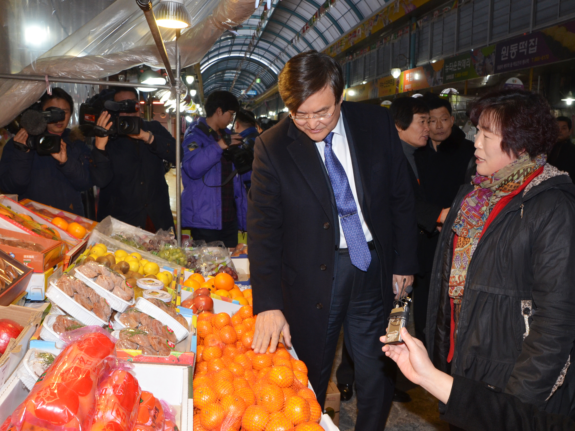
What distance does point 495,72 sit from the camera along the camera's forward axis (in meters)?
8.02

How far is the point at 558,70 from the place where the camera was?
7.16 m

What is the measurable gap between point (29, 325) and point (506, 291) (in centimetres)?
165

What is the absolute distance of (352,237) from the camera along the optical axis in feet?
6.28

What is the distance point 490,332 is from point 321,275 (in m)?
0.68

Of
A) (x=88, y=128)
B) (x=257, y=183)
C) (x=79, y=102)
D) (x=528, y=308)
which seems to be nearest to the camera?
(x=528, y=308)

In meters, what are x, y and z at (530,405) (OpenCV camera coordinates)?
(0.58, 0.45, 1.07)

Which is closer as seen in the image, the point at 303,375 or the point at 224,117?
the point at 303,375

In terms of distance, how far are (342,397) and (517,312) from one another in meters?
1.86

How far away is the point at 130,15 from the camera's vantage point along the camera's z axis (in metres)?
3.17

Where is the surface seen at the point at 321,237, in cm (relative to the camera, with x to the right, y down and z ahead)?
(15, 9, 191)

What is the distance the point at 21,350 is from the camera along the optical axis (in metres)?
1.45

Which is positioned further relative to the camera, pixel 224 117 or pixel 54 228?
pixel 224 117

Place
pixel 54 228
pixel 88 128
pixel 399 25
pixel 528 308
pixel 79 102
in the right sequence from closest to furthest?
1. pixel 528 308
2. pixel 54 228
3. pixel 88 128
4. pixel 79 102
5. pixel 399 25

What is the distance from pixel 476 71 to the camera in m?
8.63

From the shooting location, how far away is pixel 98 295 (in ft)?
5.95

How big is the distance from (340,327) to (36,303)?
139 centimetres

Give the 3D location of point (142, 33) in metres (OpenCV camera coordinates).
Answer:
(-1.03, -1.29, 3.20)

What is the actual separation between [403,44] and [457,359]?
40.0 feet

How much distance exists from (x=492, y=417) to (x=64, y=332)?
1.35 meters

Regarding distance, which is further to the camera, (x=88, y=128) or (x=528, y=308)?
(x=88, y=128)

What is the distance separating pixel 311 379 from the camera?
211 cm

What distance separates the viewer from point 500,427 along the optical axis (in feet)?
3.44
